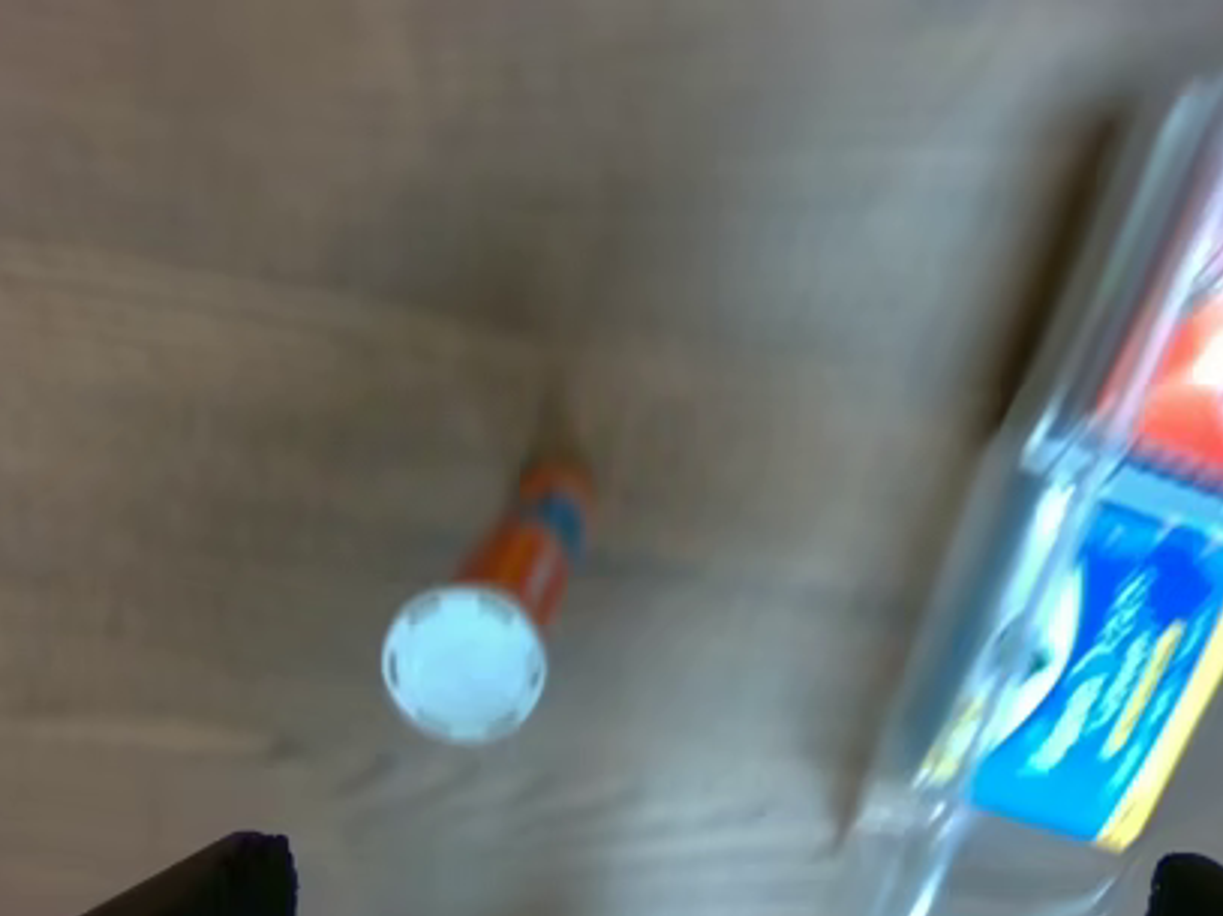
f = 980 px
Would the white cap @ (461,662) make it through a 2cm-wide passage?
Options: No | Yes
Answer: No
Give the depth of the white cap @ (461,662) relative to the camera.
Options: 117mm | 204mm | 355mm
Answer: 204mm
